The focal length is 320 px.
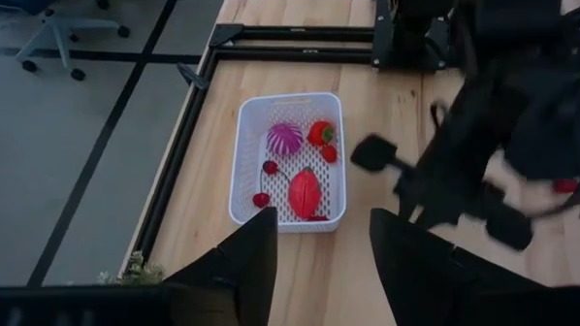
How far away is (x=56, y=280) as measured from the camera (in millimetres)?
1361

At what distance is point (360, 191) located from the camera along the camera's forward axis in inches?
18.56

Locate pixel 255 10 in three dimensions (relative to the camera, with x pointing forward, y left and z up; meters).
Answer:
(0.683, 0.074, 0.329)

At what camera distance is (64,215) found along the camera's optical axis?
149.8cm

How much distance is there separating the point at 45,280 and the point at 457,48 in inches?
68.96

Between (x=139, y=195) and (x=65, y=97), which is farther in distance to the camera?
(x=65, y=97)

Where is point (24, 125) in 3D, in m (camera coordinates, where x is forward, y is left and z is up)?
(1.801, 1.507, 0.212)

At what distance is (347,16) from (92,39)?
204.6cm

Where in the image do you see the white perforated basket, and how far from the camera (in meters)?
[242, 158], 0.477 meters

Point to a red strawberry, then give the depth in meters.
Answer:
[306, 192], 0.438 meters

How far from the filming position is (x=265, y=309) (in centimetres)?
8.5

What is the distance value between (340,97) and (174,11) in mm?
1935

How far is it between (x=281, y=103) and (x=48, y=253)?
1.521 metres

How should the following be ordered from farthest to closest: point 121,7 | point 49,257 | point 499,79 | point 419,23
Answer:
point 121,7 > point 49,257 > point 419,23 > point 499,79

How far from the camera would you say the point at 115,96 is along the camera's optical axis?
5.885 feet

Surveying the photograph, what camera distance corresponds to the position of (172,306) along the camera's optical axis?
35 millimetres

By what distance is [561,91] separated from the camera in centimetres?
20.2

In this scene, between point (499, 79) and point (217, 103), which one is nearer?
point (499, 79)

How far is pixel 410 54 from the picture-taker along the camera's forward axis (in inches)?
21.14
